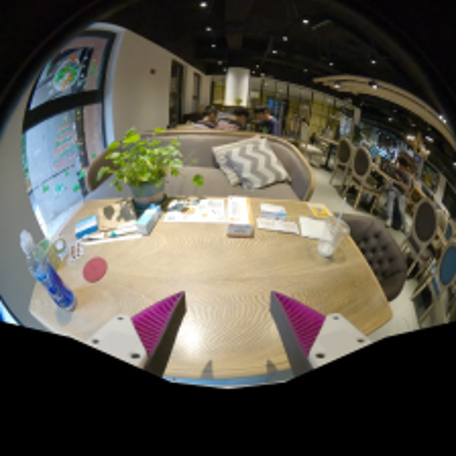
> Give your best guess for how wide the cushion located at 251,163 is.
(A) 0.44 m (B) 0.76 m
(A) 0.44 m
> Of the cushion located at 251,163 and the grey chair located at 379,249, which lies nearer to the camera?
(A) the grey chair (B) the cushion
(A) the grey chair
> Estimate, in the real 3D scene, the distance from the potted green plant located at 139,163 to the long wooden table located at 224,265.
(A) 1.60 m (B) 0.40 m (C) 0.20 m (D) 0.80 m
(B) 0.40 m
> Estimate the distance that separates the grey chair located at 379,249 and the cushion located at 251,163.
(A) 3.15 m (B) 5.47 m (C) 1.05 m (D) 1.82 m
(C) 1.05 m
